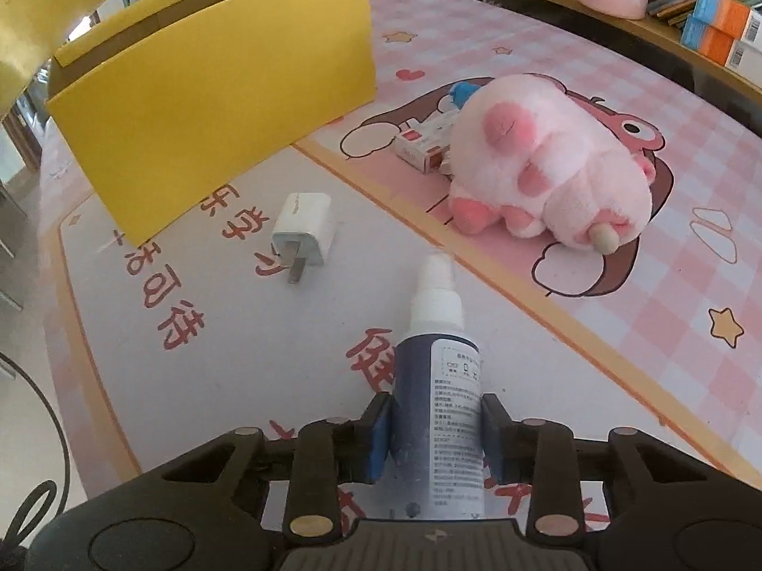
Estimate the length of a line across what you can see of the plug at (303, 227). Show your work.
Real size: about 4.7 cm
Endpoints: (287, 281), (315, 192)
Size in the image = sqrt((315 - 287)^2 + (281 - 192)^2) = 93 px
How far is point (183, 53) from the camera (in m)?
0.166
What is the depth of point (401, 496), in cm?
10.6
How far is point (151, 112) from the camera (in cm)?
17.4
